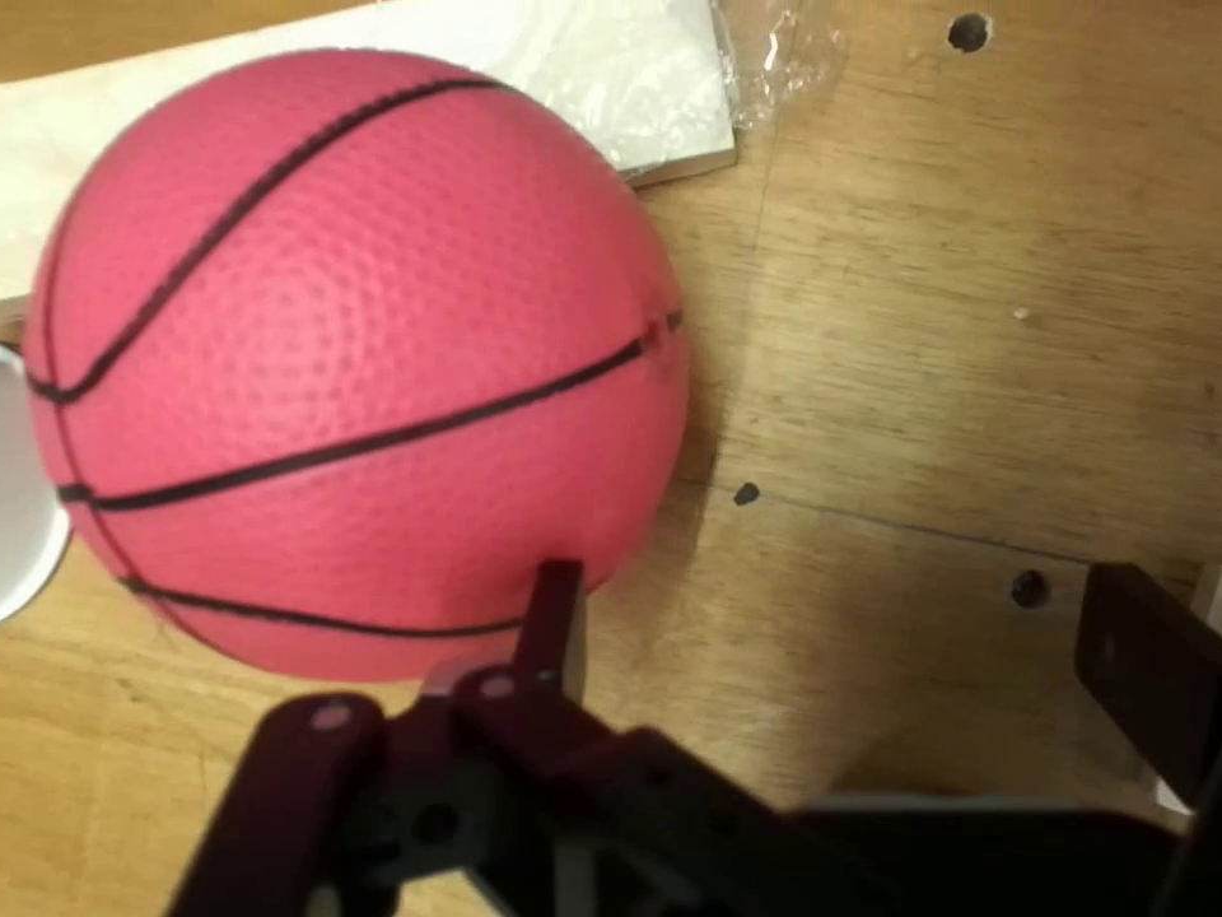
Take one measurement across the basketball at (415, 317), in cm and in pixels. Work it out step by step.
Actual size ≈ 10.4 cm
Edges: (90, 547), (618, 175)
Size in the image = sqrt((618 - 90)^2 + (547 - 175)^2) = 646 px
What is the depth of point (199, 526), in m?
0.135
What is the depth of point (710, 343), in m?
0.233
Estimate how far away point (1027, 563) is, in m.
0.218
